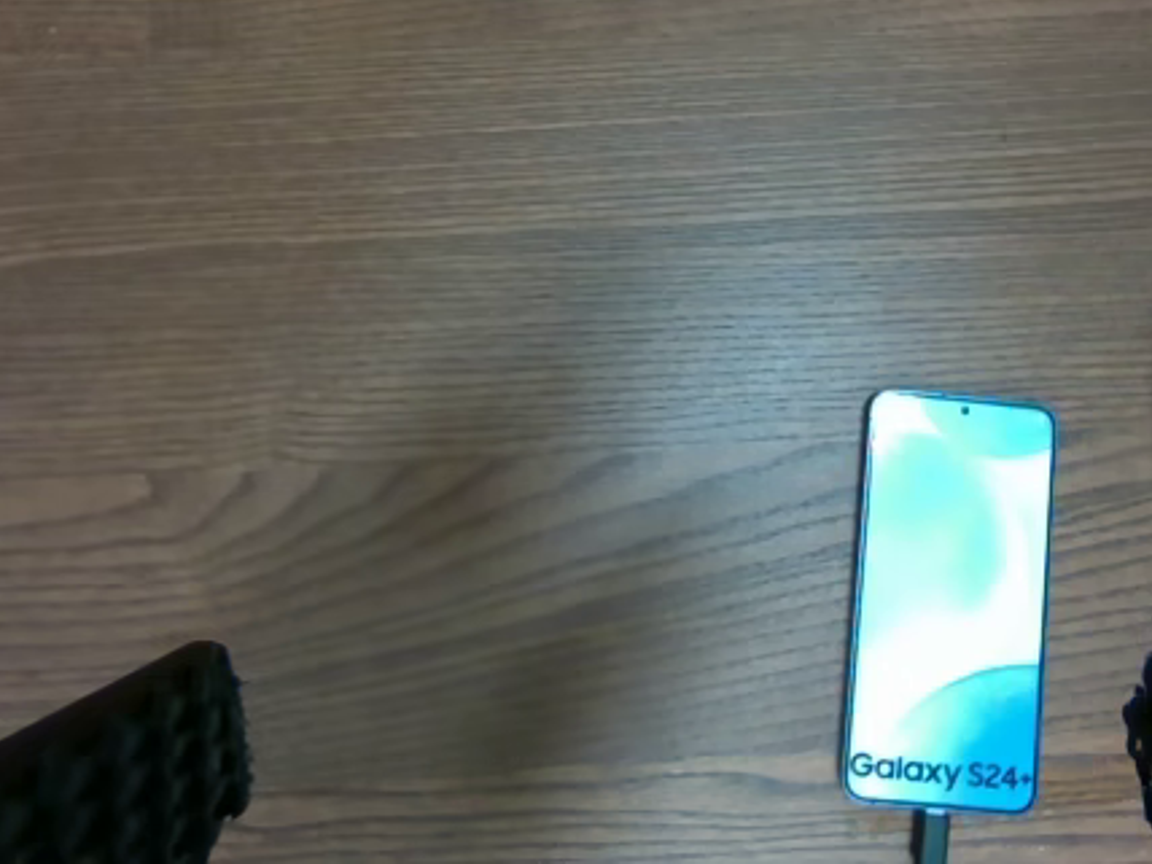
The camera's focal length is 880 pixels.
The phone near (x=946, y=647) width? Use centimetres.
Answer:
roughly 7.5 centimetres
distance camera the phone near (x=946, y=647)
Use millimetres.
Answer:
Somewhere near 338 millimetres.
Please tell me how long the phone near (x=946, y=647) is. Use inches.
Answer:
Roughly 6.2 inches at its longest.
